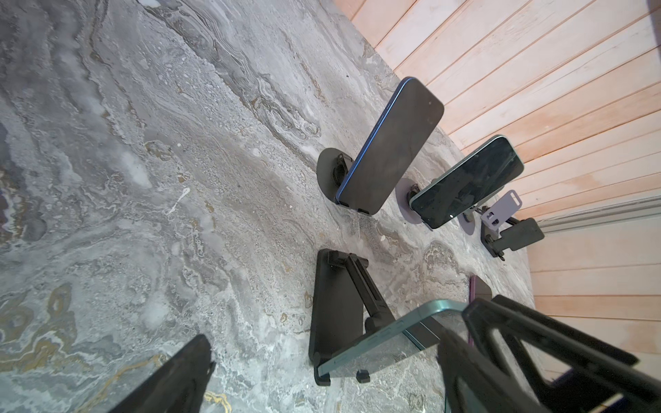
how far the phone seen at column 411, row 115 from gripper fingers
Measure in inches.
Answer:
roughly 8.9 in
